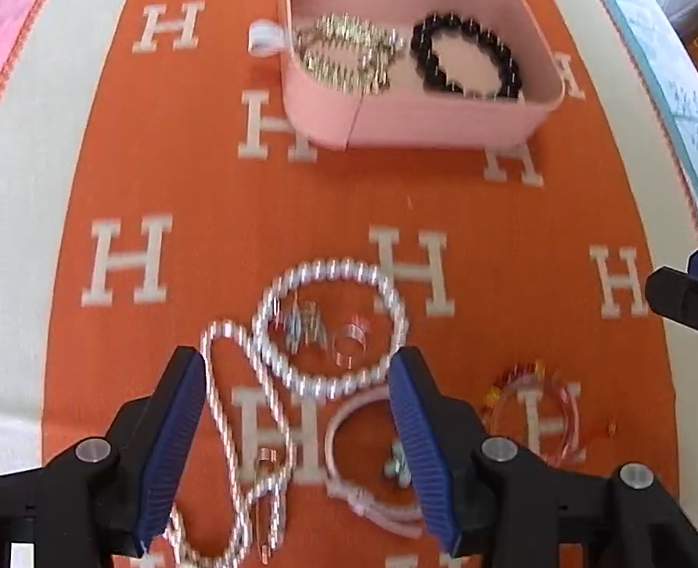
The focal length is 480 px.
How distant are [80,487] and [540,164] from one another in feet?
1.02

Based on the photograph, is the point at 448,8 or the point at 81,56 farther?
the point at 448,8

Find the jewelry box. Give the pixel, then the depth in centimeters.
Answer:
[422,117], 25.5 centimeters

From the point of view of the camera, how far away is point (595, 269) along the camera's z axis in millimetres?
284

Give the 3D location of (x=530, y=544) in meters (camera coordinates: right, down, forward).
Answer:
(0.028, 0.040, 0.061)

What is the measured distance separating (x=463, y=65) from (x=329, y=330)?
0.21 metres

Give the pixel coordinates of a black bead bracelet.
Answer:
(465, 55)

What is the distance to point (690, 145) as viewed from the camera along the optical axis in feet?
1.16

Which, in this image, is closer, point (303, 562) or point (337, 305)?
point (303, 562)

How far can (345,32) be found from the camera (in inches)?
11.69

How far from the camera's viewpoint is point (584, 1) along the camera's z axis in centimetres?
38.6

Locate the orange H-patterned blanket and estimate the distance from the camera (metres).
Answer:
[171,172], 0.249 metres

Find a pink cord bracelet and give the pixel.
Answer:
[359, 470]

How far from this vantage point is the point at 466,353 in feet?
0.82

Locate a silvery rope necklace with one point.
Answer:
(234, 439)

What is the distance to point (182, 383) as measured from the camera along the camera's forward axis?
0.10 metres

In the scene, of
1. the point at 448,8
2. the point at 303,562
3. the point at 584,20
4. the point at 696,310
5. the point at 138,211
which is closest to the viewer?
the point at 696,310

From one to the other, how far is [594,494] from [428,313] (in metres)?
0.18

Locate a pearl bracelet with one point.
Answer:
(329,325)

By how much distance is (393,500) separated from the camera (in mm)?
220

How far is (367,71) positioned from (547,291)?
0.18 meters

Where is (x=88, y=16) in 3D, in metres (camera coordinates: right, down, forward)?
(-0.186, -0.190, 0.272)

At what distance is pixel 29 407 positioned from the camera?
0.642ft
